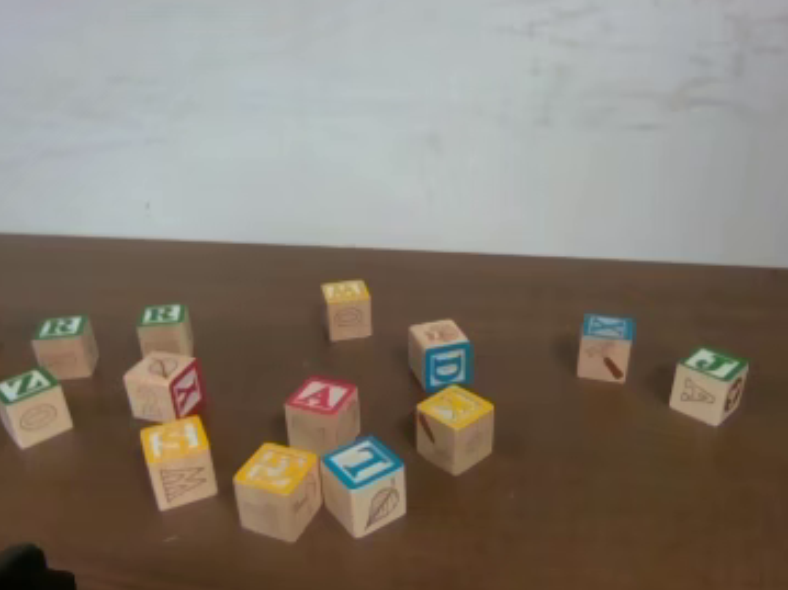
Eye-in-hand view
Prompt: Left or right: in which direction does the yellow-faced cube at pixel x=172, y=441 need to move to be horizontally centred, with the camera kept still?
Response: right

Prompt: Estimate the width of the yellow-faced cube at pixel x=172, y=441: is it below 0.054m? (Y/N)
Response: Y

